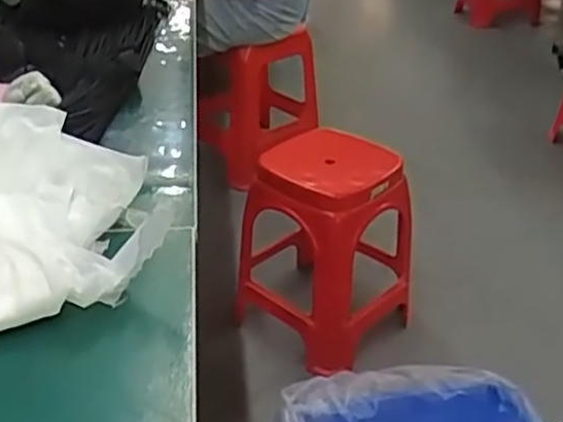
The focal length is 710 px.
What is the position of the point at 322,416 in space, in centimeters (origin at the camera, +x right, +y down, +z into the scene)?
(6.8, 34.6, 121.4)

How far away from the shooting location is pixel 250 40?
2020 millimetres

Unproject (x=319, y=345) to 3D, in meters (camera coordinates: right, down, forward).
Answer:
(0.083, 0.299, 1.602)

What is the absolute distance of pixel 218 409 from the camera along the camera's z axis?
1496 millimetres

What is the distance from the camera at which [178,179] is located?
2.672 ft

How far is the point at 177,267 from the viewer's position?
674 mm

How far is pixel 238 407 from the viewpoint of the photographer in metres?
1.517

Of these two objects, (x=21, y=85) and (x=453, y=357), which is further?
(x=453, y=357)

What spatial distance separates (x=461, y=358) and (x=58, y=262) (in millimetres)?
1493

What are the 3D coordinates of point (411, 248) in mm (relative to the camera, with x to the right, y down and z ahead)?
(309, 90, 1748)

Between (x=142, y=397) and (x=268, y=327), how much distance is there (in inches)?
45.62

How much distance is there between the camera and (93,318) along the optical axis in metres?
0.604

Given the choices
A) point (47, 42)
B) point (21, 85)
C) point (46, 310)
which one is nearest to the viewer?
point (46, 310)

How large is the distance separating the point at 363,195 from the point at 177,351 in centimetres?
95.8

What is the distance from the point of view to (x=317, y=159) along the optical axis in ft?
5.016

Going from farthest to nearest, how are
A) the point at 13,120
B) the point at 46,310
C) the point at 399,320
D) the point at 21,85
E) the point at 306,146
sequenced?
the point at 399,320 > the point at 306,146 > the point at 21,85 > the point at 13,120 > the point at 46,310

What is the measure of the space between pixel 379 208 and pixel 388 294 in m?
0.249

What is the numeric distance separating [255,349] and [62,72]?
33.60 inches

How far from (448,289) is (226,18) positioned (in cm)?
93.8

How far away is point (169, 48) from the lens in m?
1.178

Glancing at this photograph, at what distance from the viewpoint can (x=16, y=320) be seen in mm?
571

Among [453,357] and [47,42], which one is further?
[453,357]
